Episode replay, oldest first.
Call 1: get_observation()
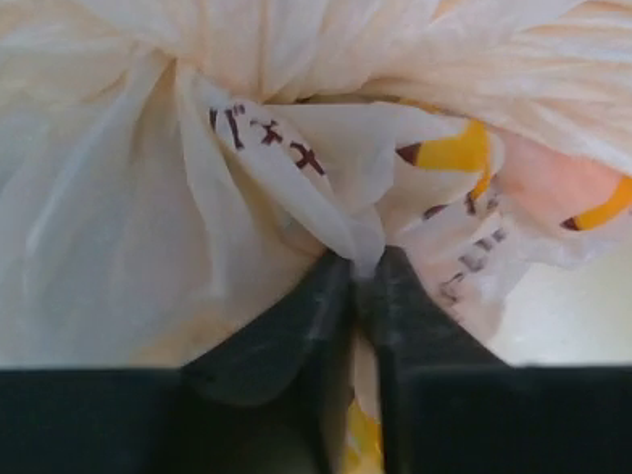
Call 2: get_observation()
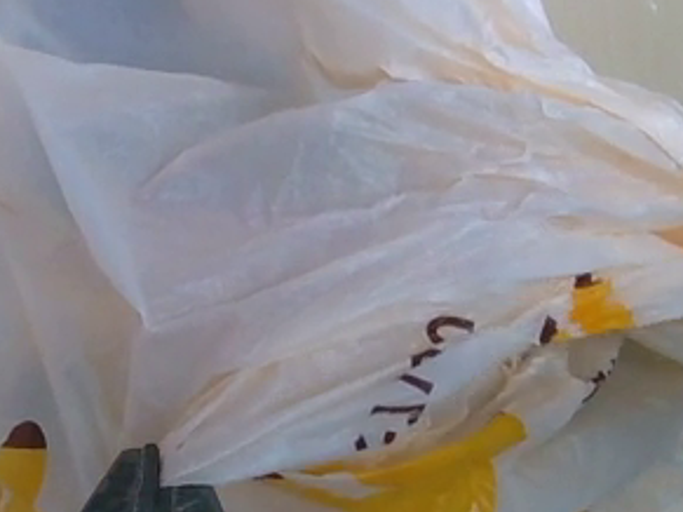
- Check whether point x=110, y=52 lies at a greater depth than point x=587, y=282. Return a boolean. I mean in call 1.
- False
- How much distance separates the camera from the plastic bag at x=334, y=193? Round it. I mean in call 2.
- 17 cm.
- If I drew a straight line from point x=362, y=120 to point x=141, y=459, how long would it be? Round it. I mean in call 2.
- 7 cm.
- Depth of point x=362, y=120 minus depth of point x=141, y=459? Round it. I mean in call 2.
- 4 cm.
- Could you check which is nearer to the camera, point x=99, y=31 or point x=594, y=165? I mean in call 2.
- Point x=594, y=165.
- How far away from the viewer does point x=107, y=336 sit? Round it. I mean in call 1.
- 15 cm.
